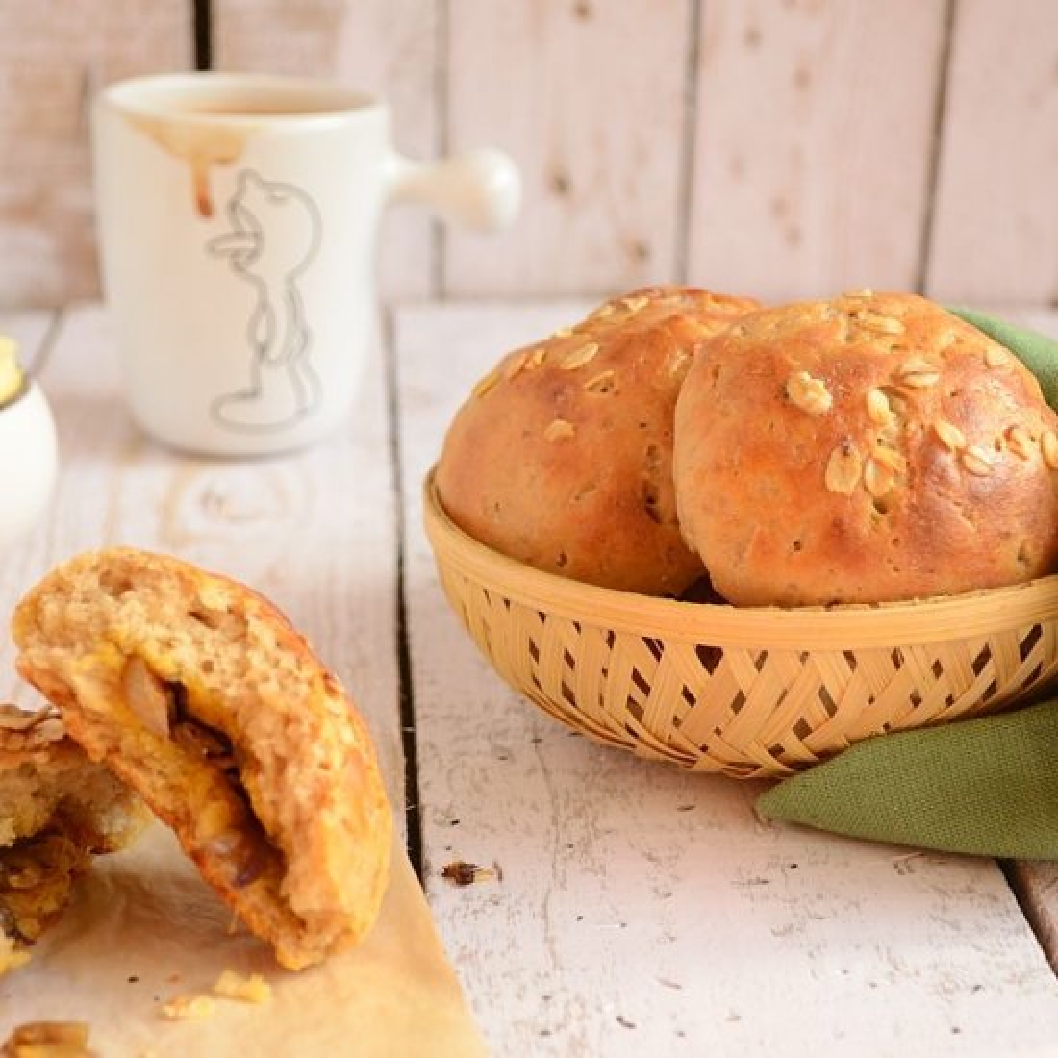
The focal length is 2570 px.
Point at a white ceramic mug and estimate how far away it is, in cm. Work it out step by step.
Location: (254, 247)
Opposite edges: (166, 443), (331, 85)
Size in pixels = √((331 − 166)² + (443 − 85)²) = 394 px
Real size ≈ 11.5 cm
Distance from the camera = focal length × real size ÷ size in pixels = 2570 × 11.5 ÷ 394 = 75.0 cm
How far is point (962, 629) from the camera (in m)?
0.533
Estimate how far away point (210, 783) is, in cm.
51.2
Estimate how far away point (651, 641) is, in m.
0.543
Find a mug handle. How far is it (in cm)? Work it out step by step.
Location: (460, 187)
Opposite edges: (387, 176), (520, 195)
Size in pixels = √((520 − 387)² + (195 − 176)²) = 134 px
Real size ≈ 4.0 cm
Distance from the camera = focal length × real size ÷ size in pixels = 2570 × 4.0 ÷ 134 = 76.7 cm
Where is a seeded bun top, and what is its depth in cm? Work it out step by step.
Location: (587, 445)
Opposite edges: (522, 560), (672, 287)
Size in pixels = √((672 − 522)² + (560 − 287)²) = 311 px
Real size ≈ 6.8 cm
Distance from the camera = focal length × real size ÷ size in pixels = 2570 × 6.8 ÷ 311 = 56.2 cm
